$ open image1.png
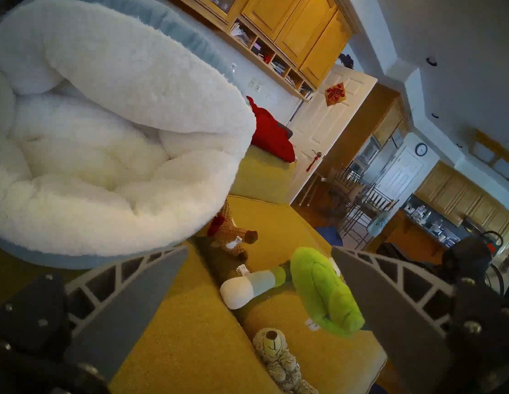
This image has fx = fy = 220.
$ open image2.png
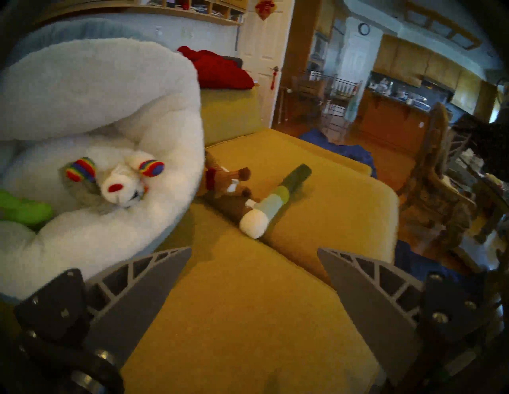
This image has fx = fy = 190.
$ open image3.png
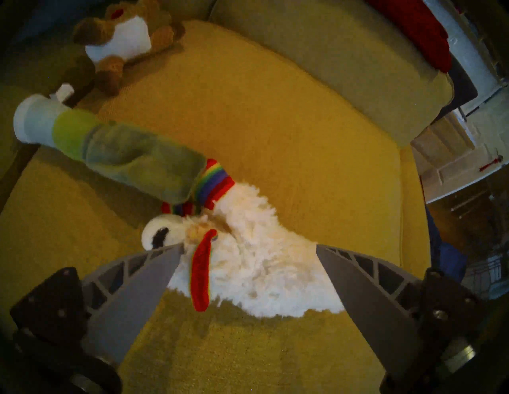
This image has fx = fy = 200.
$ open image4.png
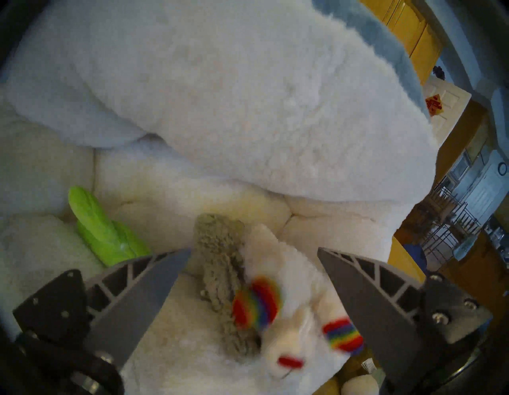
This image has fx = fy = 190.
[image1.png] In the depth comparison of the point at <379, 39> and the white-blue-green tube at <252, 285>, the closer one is the white-blue-green tube at <252, 285>.
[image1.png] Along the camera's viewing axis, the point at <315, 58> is 221.8 cm out.
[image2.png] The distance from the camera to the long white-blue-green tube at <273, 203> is 44.3 cm.
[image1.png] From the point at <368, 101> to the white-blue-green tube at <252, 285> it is 397.2 cm.
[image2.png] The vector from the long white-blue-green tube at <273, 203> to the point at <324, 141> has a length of 278.7 cm.
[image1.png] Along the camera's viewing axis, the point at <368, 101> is 343.8 cm out.
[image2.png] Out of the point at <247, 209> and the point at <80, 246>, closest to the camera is the point at <80, 246>.
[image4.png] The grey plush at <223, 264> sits 17.5 cm from the camera.
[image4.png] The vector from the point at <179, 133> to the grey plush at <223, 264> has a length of 11.9 cm.
